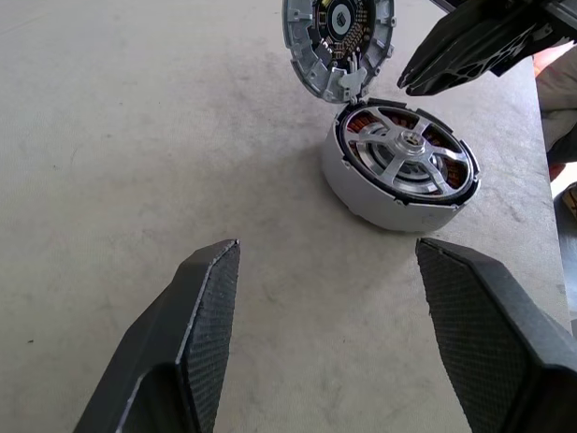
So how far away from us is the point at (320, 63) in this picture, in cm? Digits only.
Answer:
20.5
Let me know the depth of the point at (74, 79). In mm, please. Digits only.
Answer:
224
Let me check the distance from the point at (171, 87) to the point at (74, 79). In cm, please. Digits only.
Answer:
5.8
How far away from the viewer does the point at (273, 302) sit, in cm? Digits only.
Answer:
17.0
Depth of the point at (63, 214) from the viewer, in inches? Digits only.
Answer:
6.7
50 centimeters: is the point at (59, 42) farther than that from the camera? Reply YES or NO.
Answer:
NO
